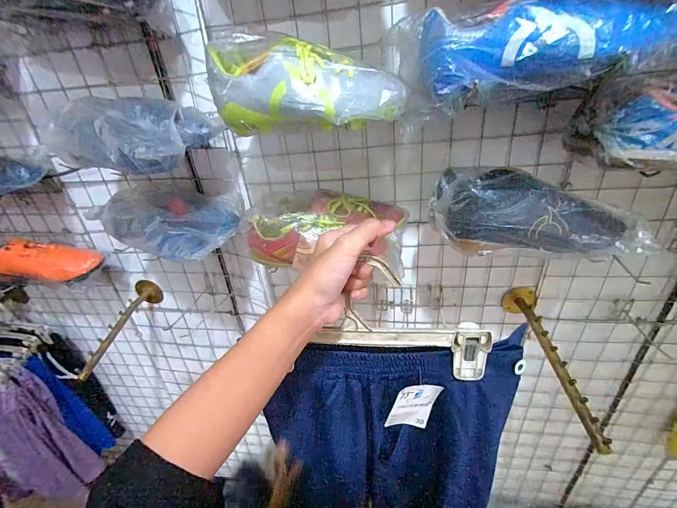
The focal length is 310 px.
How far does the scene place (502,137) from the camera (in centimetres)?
51.8

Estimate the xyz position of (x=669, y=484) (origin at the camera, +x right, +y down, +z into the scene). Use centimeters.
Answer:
(97.5, 67.9, 89.9)

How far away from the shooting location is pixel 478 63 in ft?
1.095

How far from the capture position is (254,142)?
57.8 cm

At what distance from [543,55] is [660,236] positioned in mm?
475

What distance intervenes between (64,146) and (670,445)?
1435 mm

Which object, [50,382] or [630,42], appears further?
[50,382]

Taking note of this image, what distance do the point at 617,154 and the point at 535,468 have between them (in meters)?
1.010

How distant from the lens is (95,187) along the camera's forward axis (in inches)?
26.73

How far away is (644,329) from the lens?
0.653 meters

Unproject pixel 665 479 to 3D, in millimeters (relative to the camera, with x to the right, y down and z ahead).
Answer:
(951, 657, 888)

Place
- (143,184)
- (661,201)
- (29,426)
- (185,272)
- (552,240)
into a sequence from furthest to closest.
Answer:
(29,426) > (185,272) > (143,184) > (661,201) > (552,240)

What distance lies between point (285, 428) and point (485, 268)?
0.497 metres

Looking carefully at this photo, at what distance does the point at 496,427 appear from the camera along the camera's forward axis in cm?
35.6

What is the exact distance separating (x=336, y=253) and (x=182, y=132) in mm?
368

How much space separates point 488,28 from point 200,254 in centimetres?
48.6

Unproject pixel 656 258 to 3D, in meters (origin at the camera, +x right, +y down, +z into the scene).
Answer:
(0.601, 0.009, 0.575)

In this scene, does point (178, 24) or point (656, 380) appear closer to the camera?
point (178, 24)

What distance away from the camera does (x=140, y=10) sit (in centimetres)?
42.2

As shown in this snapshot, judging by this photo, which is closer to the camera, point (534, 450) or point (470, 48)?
point (470, 48)

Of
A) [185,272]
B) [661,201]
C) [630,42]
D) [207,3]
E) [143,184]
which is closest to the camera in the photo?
[630,42]

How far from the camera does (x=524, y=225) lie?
403mm

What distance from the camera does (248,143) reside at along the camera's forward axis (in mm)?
582
